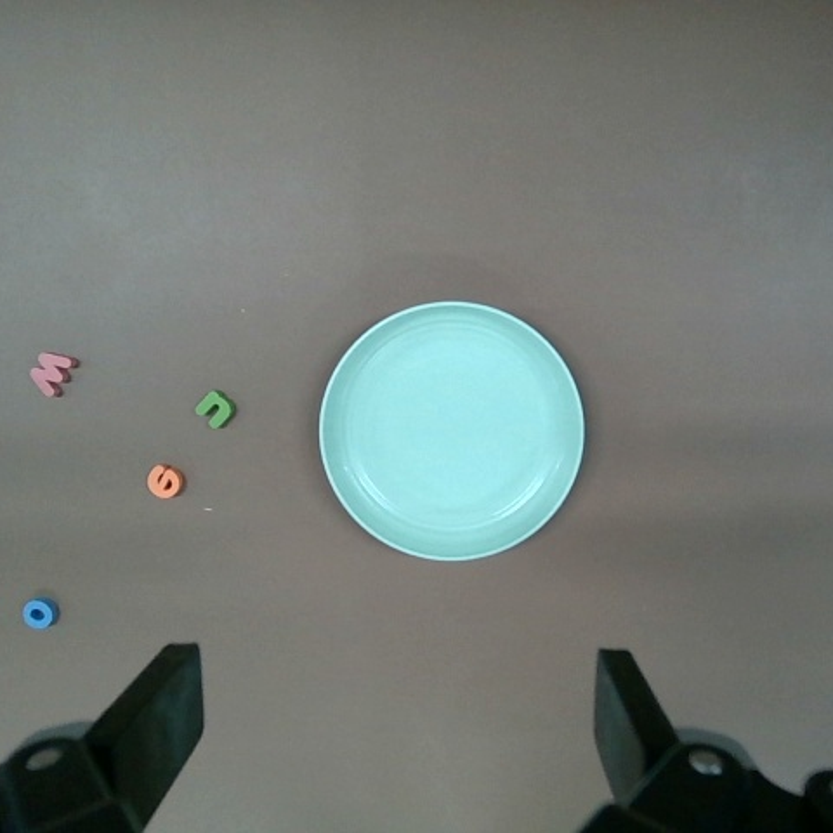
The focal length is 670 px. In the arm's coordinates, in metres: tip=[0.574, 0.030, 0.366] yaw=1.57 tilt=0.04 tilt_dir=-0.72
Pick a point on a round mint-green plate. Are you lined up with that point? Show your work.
Round mint-green plate: pixel (450, 408)
Going straight down, the gripper lands at: (443, 427)
Offset right in the picture ~ 0.006 m
Offset up in the picture ~ 0.014 m
Picture right, in the arm's axes = (cos(yaw), sin(yaw)) = (cos(1.57), sin(1.57)) = (0.001, 1.000)
Picture up, in the arm's axes = (-sin(yaw), cos(yaw)) = (-1.000, 0.001)
Move = offset right * picture right + offset up * picture up = 0.006 * (0.001, 1.000) + 0.014 * (-1.000, 0.001) = (-0.014, 0.006) m
Goal = tip + move = (0.574, 0.030) + (-0.014, 0.006) = (0.560, 0.036) m
Distance to move = sqrt((-0.014)**2 + 0.006**2) = 0.015 m
Lined up (within 0.02 m)? 0.015 < 0.02, so yes
